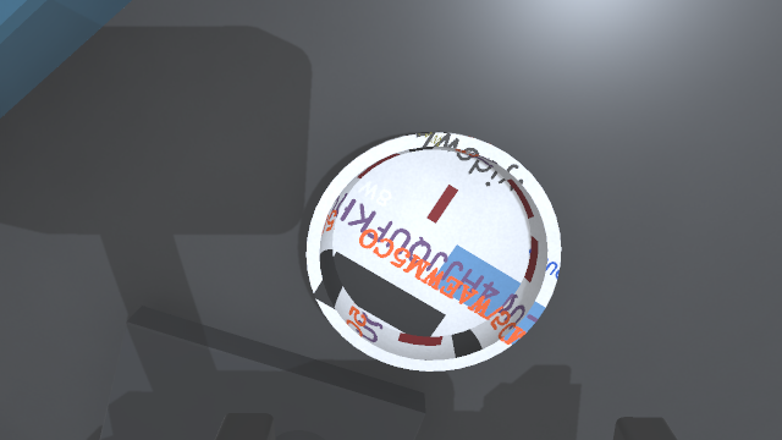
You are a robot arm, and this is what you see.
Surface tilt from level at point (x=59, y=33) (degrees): 90
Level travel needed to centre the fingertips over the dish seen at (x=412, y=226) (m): 0.03
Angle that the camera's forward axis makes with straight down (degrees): 17
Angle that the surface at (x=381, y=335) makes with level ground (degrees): 72
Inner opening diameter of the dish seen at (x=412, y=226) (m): 0.05
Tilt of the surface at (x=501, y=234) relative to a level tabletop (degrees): 0
